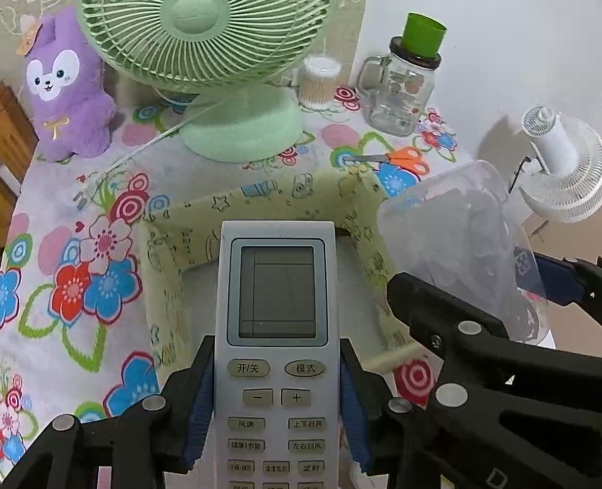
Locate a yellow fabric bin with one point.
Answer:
(170, 275)

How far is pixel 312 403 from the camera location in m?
0.095

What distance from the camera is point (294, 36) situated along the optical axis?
0.216 metres

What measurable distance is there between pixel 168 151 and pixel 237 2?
25.3 cm

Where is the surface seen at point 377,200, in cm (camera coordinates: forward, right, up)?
(25.3, 6.4, 3.7)

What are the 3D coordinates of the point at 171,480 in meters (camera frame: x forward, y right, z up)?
(0.198, -0.111, -0.208)

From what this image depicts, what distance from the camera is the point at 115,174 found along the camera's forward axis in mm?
352

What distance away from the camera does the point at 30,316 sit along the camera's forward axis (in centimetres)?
24.4

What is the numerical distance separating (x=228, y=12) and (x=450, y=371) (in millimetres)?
245

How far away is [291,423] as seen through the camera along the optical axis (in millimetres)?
91

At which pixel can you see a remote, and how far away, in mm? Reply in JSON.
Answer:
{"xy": [277, 367], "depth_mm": 98}

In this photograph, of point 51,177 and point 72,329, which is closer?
point 72,329

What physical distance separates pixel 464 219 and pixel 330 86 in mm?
383

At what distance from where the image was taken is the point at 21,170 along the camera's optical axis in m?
0.372

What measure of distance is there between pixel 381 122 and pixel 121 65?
0.353 m

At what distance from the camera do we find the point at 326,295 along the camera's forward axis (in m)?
0.110

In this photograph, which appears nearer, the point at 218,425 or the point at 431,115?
the point at 218,425

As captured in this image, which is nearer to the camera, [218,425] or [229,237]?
[218,425]

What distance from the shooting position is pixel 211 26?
18.5 cm
